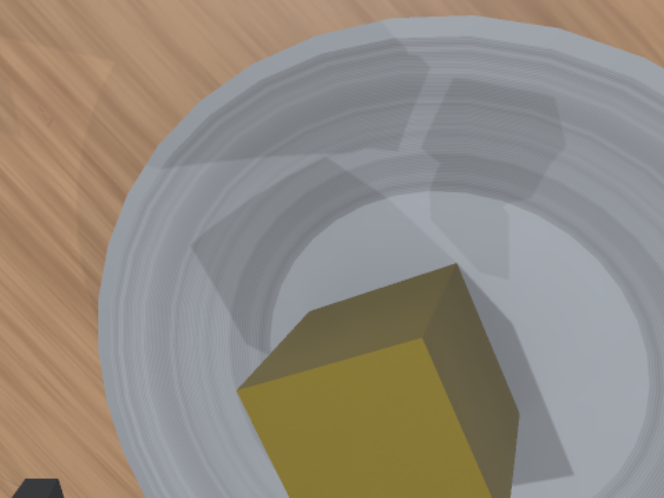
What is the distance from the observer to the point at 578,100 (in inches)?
3.91

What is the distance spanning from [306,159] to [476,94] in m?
0.036

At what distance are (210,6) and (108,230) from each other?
0.062m

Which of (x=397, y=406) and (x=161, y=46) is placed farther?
(x=161, y=46)

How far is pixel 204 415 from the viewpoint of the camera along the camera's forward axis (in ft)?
0.500

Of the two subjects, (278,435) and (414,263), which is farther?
(414,263)

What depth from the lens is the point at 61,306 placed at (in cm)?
17.5

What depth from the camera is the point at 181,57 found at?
14.1 cm

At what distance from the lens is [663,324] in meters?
0.118

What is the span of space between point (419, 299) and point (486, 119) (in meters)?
0.034

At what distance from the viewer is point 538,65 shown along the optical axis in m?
0.098

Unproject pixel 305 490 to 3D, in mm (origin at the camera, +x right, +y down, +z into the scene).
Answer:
(-5, 43, 115)

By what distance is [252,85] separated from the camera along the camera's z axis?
0.367 ft

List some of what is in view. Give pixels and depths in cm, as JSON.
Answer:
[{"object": "cube", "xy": [388, 397], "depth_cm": 10.3}, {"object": "plate", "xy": [502, 180], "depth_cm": 12.0}]

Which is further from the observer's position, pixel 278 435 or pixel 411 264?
pixel 411 264

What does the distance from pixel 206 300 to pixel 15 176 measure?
0.065 metres

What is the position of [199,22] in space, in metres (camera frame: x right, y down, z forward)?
(-0.028, -0.048, 0.137)

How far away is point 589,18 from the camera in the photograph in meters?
0.113
